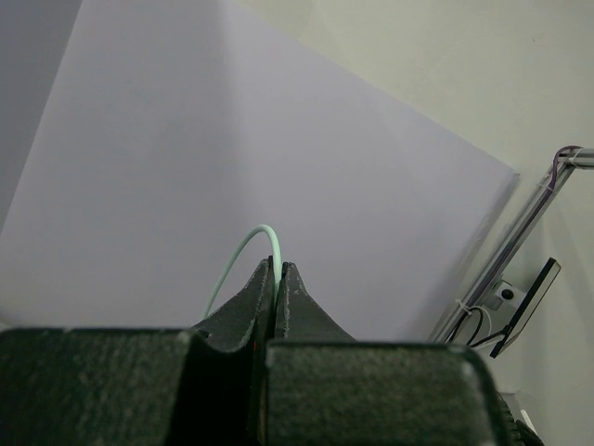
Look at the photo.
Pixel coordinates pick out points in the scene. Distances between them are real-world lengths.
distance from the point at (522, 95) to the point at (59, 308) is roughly 121.1 centimetres
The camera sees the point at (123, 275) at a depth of 85.5 centimetres.
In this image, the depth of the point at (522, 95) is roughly 83.6 centimetres.
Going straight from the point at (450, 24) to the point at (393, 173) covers 35.8 centimetres.
